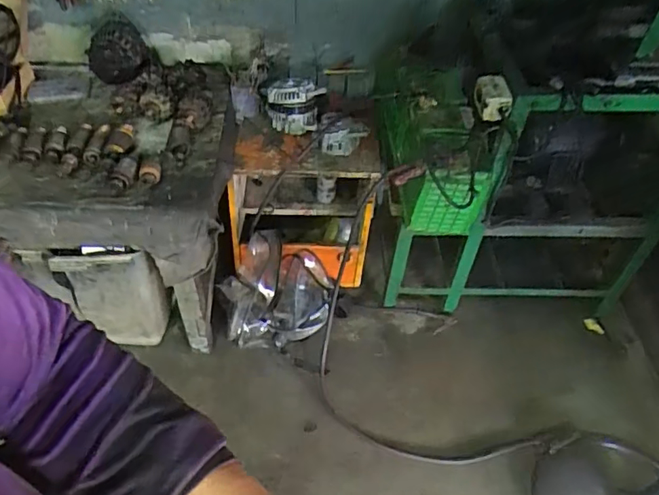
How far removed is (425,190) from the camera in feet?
4.622

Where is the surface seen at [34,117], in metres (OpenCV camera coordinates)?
(-0.840, -0.371, 1.488)

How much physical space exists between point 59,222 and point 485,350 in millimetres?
1273

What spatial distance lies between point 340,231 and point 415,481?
2.740 ft

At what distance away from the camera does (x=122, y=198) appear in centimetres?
125.1

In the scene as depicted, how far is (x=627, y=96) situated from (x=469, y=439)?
91.1 centimetres

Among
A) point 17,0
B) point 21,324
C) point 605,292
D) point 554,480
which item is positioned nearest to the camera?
point 21,324

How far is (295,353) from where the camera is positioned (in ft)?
5.194

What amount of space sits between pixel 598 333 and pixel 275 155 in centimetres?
116.8

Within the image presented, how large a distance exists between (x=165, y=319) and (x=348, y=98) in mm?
847

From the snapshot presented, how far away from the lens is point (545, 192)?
1585 millimetres

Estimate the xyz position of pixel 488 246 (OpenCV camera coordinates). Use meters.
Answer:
(0.446, 0.001, 1.587)

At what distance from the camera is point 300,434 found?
57.00 inches

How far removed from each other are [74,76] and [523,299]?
1.609 meters

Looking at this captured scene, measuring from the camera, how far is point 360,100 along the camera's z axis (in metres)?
1.600

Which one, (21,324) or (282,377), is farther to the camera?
(282,377)

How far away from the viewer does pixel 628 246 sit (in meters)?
1.647

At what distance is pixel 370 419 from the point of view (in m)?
1.499

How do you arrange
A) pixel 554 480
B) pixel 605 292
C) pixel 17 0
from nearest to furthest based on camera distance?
1. pixel 554 480
2. pixel 17 0
3. pixel 605 292

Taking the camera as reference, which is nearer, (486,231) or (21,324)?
(21,324)

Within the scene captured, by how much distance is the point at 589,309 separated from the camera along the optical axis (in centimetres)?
180.0

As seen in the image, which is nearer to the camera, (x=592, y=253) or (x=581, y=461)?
(x=581, y=461)

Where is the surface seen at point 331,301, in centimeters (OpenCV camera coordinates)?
(0.3, 15.9, 157.2)
